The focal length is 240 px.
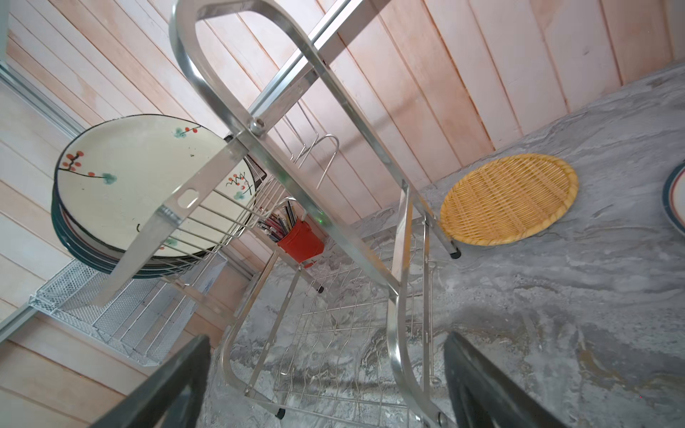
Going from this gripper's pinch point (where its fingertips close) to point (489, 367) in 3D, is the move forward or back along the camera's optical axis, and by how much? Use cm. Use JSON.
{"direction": "back", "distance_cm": 2.2}

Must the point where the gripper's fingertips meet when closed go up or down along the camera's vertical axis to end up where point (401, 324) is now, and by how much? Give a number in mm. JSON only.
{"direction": "down", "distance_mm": 40}

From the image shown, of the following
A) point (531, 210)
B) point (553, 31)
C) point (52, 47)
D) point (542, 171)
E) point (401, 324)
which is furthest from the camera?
point (52, 47)

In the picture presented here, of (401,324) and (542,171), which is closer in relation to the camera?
(401,324)

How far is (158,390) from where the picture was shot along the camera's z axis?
0.061 metres

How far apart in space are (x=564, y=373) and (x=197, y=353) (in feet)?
1.034

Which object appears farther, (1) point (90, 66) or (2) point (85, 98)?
(2) point (85, 98)

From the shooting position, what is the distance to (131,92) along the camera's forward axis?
2.164 ft

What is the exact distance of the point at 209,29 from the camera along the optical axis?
52.4 cm

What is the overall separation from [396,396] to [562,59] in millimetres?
559

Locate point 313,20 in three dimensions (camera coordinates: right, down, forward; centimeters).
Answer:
(-2.4, -34.4, 46.4)

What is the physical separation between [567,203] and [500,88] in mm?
254

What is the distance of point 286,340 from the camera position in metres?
0.541

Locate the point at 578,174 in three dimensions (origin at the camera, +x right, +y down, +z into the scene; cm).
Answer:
(35.6, -4.7, 33.6)

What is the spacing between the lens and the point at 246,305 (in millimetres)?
431

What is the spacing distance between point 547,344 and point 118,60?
3.199 ft

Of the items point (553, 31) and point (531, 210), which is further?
point (553, 31)

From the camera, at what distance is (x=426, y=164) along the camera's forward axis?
1.839ft

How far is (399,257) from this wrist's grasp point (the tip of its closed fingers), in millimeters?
170

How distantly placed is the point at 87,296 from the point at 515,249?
864mm

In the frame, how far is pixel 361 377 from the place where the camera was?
35.5cm

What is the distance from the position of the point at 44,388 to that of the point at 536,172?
107.1 centimetres

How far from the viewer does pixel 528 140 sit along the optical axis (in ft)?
1.439

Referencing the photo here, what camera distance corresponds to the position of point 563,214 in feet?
0.968

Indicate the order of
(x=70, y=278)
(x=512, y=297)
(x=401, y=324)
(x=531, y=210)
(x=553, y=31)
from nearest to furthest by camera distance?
(x=401, y=324)
(x=512, y=297)
(x=531, y=210)
(x=553, y=31)
(x=70, y=278)

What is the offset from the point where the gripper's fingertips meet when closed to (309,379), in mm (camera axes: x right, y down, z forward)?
(-27, 228, 325)

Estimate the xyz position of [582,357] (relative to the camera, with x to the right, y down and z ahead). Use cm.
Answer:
(23.7, 12.8, 22.1)
